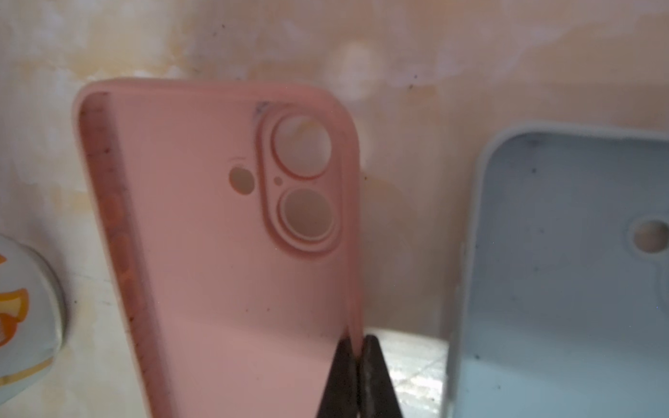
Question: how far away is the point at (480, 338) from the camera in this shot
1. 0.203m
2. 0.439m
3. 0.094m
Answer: 3

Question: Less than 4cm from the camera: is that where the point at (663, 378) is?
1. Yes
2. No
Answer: 2

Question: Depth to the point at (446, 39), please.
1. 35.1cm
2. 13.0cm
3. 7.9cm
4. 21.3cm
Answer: 3

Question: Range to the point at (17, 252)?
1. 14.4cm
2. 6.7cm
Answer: 1

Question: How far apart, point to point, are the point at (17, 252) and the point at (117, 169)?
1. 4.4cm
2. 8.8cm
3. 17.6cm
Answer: 2

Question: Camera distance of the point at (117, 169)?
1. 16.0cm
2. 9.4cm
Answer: 2

